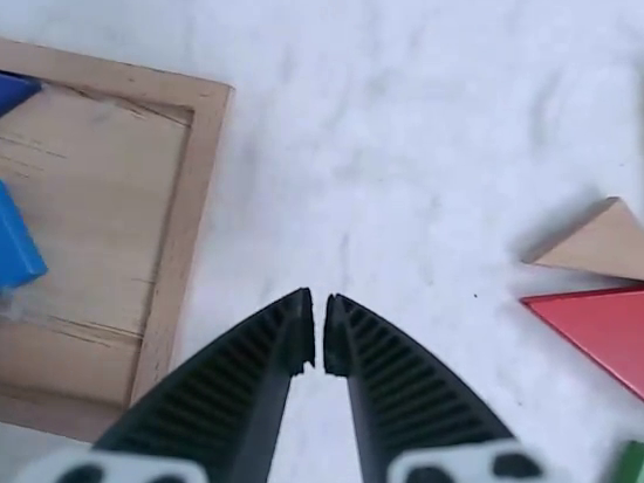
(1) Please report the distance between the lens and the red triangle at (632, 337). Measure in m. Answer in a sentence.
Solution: From where the picture was taken, the red triangle at (632, 337) is about 0.161m away.
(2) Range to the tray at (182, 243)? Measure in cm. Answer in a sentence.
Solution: The distance between the lens and the tray at (182, 243) is 17.1cm.
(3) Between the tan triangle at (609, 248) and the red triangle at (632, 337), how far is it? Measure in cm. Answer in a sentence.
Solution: The 3D distance between the red triangle at (632, 337) and the tan triangle at (609, 248) comes to 2.8cm.
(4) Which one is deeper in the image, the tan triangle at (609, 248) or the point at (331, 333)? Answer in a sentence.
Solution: Of the point at (331, 333) and the tan triangle at (609, 248), the more remote from the camera is the tan triangle at (609, 248).
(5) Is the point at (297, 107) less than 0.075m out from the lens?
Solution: Nope.
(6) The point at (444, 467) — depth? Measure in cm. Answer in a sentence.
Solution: The camera sees the point at (444, 467) at a depth of 7.7cm.
